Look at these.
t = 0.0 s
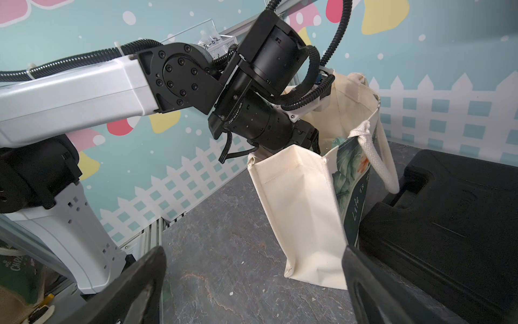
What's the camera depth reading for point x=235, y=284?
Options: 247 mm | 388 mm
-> 388 mm
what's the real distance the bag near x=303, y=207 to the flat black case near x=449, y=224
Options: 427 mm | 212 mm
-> 212 mm
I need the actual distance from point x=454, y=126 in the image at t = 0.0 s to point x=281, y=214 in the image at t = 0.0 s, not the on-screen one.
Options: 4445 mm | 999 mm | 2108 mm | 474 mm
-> 474 mm
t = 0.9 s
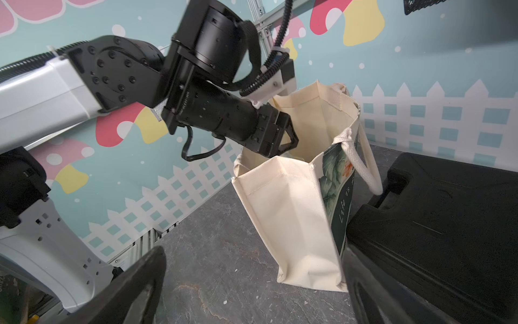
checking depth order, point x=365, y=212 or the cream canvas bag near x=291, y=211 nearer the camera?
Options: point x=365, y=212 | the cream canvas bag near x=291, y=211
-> the cream canvas bag near x=291, y=211
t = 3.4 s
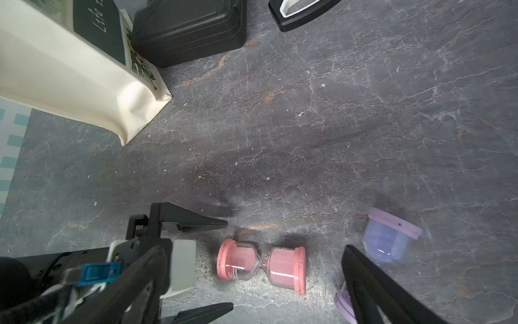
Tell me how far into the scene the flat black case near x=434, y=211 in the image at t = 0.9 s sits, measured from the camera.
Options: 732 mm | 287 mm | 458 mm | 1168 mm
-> 287 mm
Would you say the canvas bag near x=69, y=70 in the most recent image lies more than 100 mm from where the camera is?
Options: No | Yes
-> Yes
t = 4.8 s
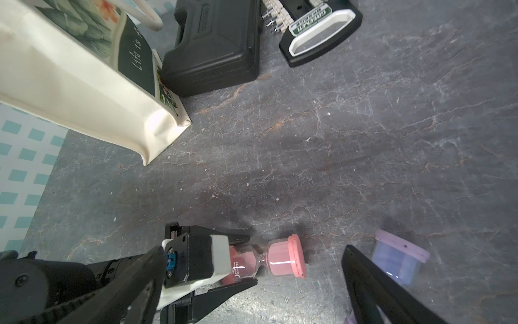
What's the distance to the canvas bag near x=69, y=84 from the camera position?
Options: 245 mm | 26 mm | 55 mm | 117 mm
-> 245 mm
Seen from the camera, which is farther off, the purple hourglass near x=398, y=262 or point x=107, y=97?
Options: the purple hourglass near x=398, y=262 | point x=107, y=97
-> point x=107, y=97
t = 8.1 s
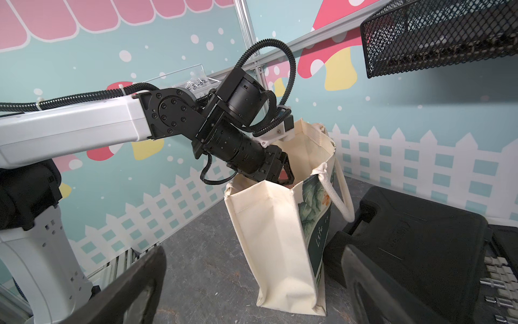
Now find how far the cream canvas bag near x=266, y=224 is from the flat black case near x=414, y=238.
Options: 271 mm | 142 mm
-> 271 mm
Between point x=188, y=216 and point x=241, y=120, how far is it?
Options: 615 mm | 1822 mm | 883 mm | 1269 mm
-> 615 mm
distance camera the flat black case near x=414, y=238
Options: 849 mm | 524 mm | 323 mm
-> 323 mm
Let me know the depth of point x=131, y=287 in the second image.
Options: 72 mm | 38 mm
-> 72 mm
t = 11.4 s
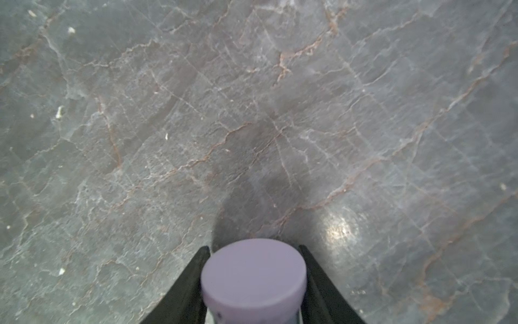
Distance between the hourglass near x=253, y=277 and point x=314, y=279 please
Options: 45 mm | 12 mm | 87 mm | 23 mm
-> 23 mm
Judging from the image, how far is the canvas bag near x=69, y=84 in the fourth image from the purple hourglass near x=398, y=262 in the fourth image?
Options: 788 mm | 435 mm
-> 435 mm
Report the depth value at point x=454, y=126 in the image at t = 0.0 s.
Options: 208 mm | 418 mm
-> 418 mm
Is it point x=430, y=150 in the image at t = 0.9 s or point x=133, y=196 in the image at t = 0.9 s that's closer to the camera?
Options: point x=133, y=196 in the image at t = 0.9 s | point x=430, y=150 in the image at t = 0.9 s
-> point x=430, y=150 in the image at t = 0.9 s
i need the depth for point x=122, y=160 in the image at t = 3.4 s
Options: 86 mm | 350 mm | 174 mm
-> 350 mm
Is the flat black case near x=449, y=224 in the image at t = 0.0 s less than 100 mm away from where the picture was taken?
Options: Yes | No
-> No
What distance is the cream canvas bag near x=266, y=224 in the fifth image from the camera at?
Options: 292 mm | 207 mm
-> 292 mm
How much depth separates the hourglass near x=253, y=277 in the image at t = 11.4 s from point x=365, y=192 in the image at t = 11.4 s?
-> 23 mm
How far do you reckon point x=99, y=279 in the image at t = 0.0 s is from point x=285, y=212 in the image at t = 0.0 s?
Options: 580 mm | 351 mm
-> 351 mm
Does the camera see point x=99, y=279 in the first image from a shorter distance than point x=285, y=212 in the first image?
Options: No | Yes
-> No
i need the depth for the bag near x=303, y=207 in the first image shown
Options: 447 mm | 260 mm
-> 260 mm
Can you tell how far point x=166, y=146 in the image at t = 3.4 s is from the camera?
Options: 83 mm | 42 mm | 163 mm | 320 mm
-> 320 mm
